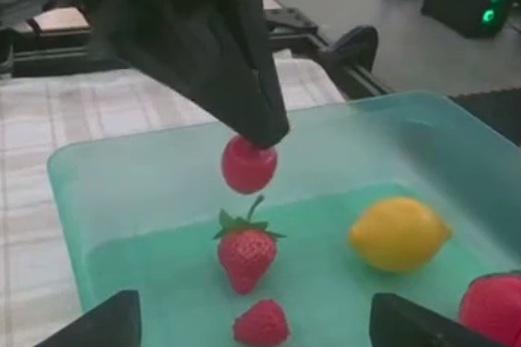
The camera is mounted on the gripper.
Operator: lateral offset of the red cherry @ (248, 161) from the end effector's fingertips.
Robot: I'd say 0.9 centimetres right.
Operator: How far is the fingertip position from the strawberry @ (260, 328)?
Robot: Distance is 13.3 centimetres.
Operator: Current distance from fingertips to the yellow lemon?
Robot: roughly 18.9 centimetres
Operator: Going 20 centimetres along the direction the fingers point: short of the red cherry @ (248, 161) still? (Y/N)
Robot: N
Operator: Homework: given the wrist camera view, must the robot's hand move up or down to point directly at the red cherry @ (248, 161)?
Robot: Up.
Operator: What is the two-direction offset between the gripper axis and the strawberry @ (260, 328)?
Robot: It's 1.8 centimetres right and 6.8 centimetres down in the gripper's frame.
